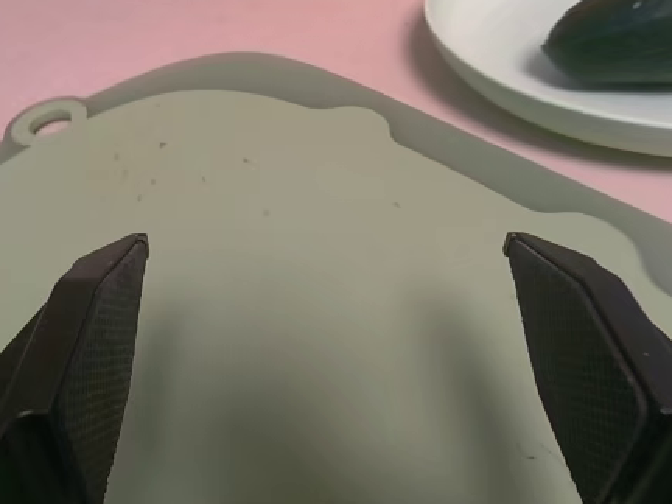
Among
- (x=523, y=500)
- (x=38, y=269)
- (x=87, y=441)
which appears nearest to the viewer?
(x=87, y=441)

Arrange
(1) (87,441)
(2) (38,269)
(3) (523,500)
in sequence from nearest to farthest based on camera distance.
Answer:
(1) (87,441), (3) (523,500), (2) (38,269)

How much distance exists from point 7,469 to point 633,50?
0.23 metres

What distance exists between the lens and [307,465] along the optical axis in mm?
146

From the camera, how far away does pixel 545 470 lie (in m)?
0.14

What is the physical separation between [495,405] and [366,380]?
0.104ft

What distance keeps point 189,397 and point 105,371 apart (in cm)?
6.4

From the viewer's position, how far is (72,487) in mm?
85

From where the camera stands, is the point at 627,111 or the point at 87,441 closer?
the point at 87,441

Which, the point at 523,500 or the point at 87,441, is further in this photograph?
the point at 523,500

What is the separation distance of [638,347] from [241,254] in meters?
0.12

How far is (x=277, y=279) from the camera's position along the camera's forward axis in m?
0.18

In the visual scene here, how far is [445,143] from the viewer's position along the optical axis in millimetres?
228

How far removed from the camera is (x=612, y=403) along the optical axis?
90mm

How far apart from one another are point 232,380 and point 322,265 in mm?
45

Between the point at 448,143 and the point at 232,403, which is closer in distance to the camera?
the point at 232,403

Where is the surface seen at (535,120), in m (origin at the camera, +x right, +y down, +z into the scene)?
(0.068, -0.046, 0.217)

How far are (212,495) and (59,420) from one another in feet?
0.24

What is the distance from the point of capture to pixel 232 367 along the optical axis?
16.5 cm

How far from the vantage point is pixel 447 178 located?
0.685 feet

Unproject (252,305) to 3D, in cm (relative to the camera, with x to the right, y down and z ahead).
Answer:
(-2.5, 1.5, 17.8)

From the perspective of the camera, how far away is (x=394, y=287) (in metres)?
0.18

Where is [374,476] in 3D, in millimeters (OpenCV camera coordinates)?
(8, 51, 144)
